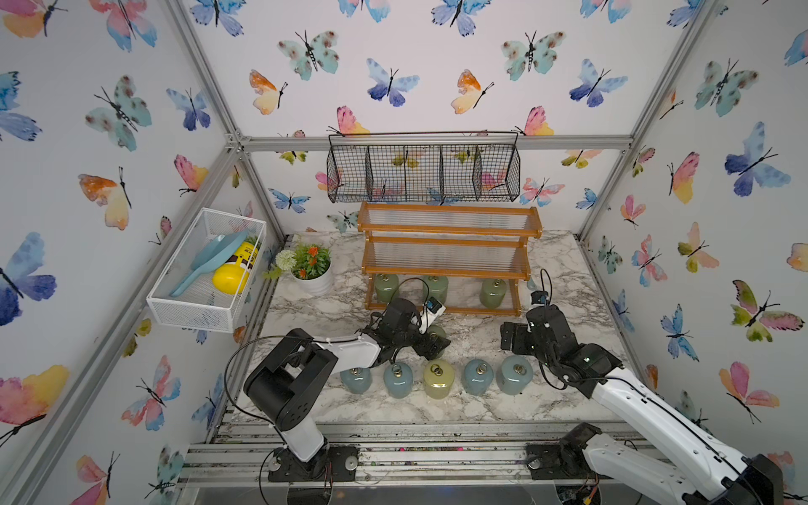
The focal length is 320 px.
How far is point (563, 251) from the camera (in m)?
1.196
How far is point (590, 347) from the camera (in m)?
0.570
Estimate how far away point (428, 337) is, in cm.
80.1
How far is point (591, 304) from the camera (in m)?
1.046
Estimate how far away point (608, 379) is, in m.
0.516
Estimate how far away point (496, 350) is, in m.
0.940
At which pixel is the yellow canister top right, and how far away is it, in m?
(439, 376), 0.801 m
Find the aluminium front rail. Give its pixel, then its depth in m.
(442, 453), 0.774 m
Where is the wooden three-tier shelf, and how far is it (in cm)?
(474, 259), 116.5 cm
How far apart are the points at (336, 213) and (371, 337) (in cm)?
65.1
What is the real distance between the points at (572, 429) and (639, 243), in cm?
59.9
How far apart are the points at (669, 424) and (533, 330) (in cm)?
23.6
